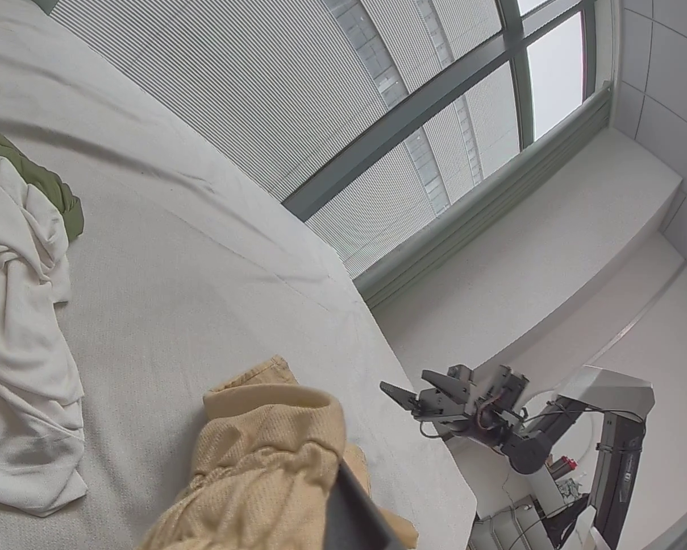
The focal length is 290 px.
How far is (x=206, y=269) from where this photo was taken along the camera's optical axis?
428 mm

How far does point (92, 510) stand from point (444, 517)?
0.760 m

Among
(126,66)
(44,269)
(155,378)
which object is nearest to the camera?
(44,269)

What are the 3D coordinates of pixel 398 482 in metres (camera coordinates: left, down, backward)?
(-0.121, 0.405, -0.504)

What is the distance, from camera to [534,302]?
186.1 cm

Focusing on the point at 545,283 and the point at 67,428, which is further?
the point at 545,283

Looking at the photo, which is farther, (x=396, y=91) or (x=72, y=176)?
(x=396, y=91)

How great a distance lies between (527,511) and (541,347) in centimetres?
126.1

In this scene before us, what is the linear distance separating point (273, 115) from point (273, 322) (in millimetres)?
1036

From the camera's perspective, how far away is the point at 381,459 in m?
0.502

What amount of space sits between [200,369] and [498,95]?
2.057m

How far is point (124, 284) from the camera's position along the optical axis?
0.265m

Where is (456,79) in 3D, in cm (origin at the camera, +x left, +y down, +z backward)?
(-60.1, -98.9, -132.6)

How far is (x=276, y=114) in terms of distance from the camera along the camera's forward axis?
3.843 ft

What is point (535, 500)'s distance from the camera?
5.636 ft

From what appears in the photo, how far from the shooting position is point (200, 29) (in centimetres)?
78.7

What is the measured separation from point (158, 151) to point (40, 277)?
493 mm

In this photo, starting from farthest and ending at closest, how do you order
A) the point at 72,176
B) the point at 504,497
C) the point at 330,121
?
the point at 504,497, the point at 330,121, the point at 72,176

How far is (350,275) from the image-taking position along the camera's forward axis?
6.661 ft

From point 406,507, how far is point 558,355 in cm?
233.1

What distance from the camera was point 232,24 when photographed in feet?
2.726

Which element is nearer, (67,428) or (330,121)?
(67,428)

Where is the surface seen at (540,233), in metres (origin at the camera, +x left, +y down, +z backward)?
(-1.448, -0.312, -1.985)
